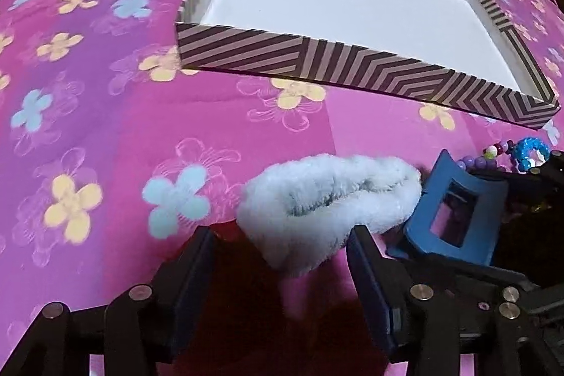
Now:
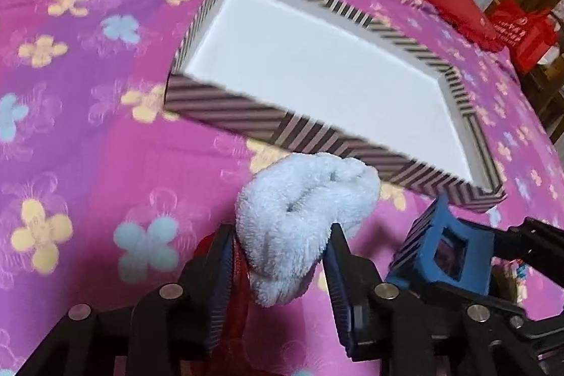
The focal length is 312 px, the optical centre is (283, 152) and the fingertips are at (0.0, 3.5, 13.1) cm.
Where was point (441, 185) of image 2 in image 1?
[488, 98]
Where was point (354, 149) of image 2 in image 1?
[385, 67]
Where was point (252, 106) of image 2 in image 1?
[267, 40]
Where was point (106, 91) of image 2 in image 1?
[124, 62]
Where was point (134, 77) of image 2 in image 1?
[149, 44]
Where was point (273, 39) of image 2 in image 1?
out of view
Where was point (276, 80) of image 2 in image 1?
[295, 19]
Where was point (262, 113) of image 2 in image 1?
[278, 45]
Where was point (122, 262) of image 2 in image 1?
[152, 217]
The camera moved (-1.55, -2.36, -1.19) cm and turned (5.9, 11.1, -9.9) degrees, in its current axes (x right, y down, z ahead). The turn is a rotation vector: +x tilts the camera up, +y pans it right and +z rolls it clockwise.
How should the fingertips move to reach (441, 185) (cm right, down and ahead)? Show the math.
In image 1: (488, 98)
Lens distortion: too large to triangulate
Depth ≈ 24.2 cm
Right of the camera ≈ 13.6 cm
Down from the camera ≈ 2.8 cm
From the fingertips = (right, down, depth) − fingertips = (13.6, 2.8, 24.2) − (0.0, 3.5, 13.1) = (13.6, -0.7, 11.1) cm
Is that point where the fingertips would close? no
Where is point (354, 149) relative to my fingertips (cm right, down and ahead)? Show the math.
In image 1: (385, 67)
Lens distortion: too large to triangulate
Depth ≈ 21.4 cm
Right of the camera = (x − centre x) × depth ÷ focal length = (354 − 283) × 21.4 ÷ 312 = 4.9 cm
Down from the camera = (y − centre y) × depth ÷ focal length = (149 − 152) × 21.4 ÷ 312 = -0.2 cm
From the fingertips = (right, down, depth) − fingertips = (4.9, -0.2, 21.4) − (0.0, 3.5, 13.1) = (4.9, -3.7, 8.3) cm
Is that point where the fingertips would close? no
